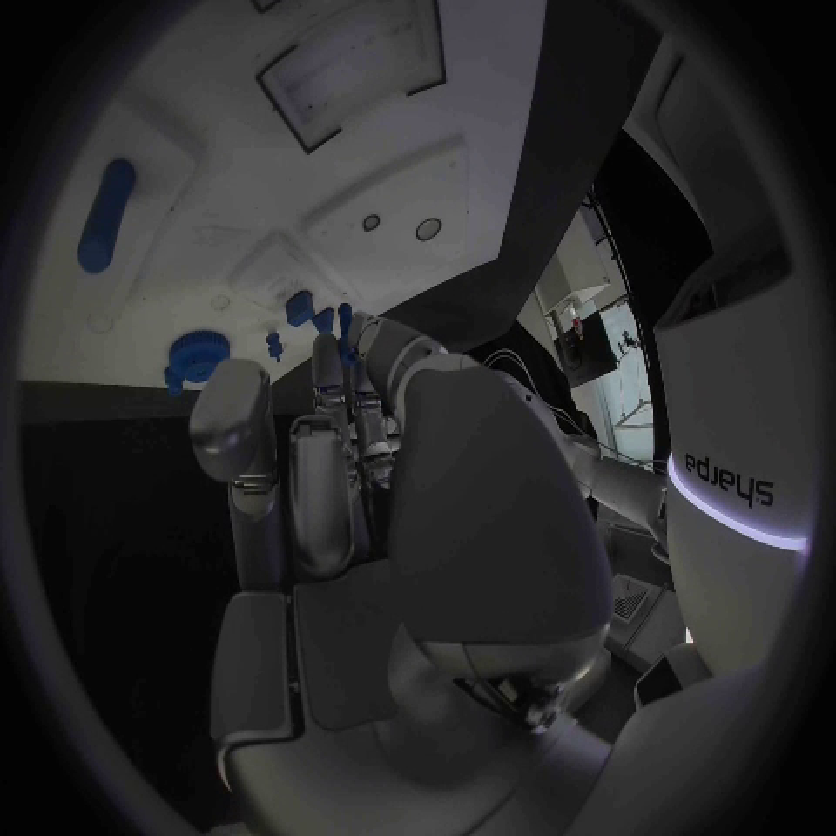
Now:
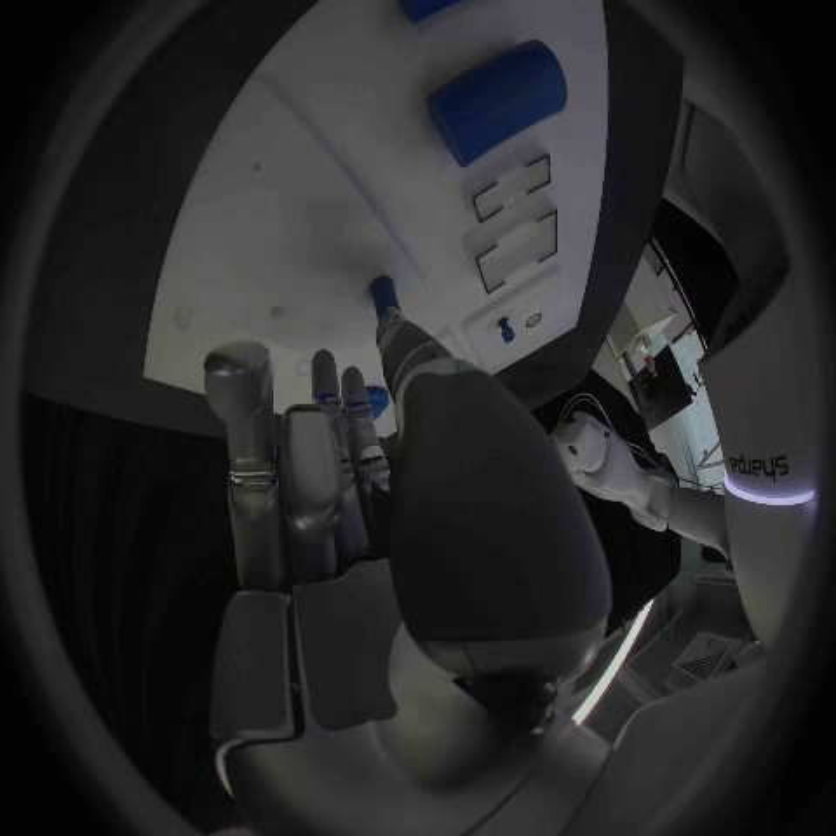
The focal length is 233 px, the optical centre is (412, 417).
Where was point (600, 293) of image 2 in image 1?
[534, 220]
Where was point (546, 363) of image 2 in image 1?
[459, 304]
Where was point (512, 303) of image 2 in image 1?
[388, 197]
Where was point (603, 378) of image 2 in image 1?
[527, 331]
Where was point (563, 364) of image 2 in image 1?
[482, 310]
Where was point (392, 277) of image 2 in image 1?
[137, 160]
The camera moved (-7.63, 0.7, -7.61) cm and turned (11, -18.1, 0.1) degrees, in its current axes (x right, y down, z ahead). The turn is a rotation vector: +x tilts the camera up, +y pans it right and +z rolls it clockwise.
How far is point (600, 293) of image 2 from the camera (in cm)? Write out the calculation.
Match in image 1: (534, 220)
Lens distortion: too large to triangulate
Estimated depth: about 25.1 cm
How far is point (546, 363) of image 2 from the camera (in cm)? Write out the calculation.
Match in image 1: (459, 304)
Lens distortion: too large to triangulate
Estimated depth: about 40.0 cm
